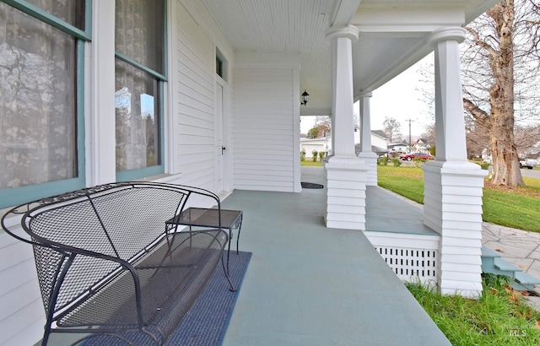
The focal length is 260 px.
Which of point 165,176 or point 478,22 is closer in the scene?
point 165,176

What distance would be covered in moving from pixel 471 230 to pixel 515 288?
1.09 metres

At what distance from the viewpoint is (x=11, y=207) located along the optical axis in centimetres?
121

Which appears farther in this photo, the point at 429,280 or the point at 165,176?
the point at 429,280

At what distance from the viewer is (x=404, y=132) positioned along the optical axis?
40812mm

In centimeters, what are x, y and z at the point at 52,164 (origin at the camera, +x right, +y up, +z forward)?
(-122, 5, 147)

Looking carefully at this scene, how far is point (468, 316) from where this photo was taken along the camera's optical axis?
103 inches

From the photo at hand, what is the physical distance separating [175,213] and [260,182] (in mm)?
3805

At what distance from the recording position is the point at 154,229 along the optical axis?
2.00 m

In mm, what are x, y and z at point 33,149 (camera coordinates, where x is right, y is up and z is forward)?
(-1225, 120, 1354)

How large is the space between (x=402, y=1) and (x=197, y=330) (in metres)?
3.95

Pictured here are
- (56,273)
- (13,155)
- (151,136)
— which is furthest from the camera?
(151,136)

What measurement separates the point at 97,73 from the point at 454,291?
13.2 ft

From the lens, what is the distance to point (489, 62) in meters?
8.90

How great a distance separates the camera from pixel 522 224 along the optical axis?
18.2 feet

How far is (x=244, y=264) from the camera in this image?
2316mm

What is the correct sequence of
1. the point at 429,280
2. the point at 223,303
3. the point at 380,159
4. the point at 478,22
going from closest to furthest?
the point at 223,303, the point at 429,280, the point at 478,22, the point at 380,159

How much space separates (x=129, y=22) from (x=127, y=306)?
2.14 metres

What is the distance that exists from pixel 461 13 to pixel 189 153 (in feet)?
12.3

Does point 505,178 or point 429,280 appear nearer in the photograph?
point 429,280

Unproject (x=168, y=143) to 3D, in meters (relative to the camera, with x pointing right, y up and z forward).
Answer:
(-1.08, 0.32, 2.77)

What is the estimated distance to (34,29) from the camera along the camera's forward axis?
1.33 metres

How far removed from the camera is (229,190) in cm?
564
